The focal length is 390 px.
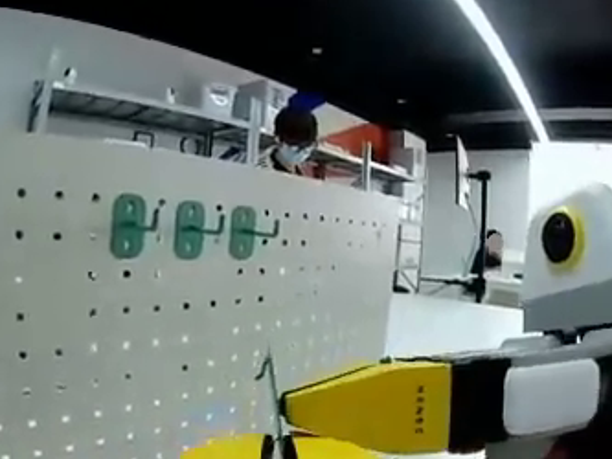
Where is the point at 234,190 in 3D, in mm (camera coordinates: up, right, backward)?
(33, -59, -315)

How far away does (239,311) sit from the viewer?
0.327 metres

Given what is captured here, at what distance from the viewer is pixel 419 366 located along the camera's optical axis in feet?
0.328

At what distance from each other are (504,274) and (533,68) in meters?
2.175

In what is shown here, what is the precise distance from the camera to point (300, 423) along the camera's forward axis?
0.106m

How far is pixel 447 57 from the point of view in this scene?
11.218ft

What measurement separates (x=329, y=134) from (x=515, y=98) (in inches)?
95.35

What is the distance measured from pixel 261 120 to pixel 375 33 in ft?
4.307

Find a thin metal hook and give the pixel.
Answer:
(274, 404)

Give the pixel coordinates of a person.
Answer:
(294,151)

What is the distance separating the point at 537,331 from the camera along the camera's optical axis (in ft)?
0.521

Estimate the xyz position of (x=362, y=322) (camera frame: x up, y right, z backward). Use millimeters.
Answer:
(-116, 73, -477)

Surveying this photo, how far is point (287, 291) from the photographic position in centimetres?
37.0

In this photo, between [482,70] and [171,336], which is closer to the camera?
[171,336]

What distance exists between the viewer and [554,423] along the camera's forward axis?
0.085 meters

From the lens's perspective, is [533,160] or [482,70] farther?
[533,160]

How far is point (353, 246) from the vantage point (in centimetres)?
44.8

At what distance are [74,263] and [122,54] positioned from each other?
2947 millimetres

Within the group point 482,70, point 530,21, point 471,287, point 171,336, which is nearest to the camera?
point 171,336
